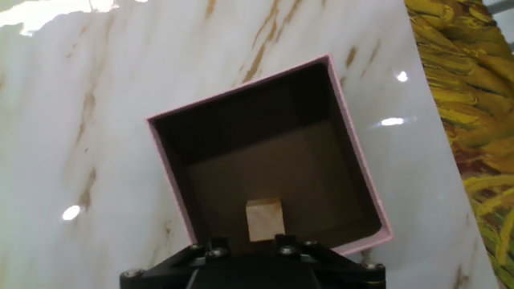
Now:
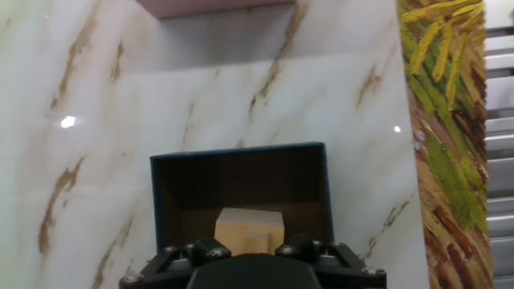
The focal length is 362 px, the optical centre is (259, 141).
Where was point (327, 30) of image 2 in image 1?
[402, 240]
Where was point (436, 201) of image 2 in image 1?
out of view
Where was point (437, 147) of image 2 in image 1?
out of view
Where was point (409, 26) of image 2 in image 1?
[486, 219]
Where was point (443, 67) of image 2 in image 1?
out of view
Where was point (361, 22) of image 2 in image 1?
[436, 226]
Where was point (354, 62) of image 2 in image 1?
[438, 268]
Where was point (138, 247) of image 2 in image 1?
out of view
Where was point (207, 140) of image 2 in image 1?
out of view
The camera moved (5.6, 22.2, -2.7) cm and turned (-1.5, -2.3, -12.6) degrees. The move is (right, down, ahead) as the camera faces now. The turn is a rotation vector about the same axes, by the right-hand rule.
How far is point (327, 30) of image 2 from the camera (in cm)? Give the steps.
Same point in image 1: (402, 240)
Lens distortion: small
Without the rotation = (402, 240) rotated by (1.5, 2.3, 12.6) degrees = (393, 262)
Shift in y = 262 − 30 = 232 px
Pixels from centre = 262 − 141 = 121 px
Depth = (focal length × move down − pixels from centre × move ahead) ÷ shift = (362 × 22.2 − 121 × (-2.7)) ÷ 232 = (8036.4 − (-326.7)) ÷ 232 = 8363.1 ÷ 232 = 36.0 cm
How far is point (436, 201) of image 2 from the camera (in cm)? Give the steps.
Same point in image 1: out of view, so can't triangulate
Estimated depth ≈ 36.0 cm
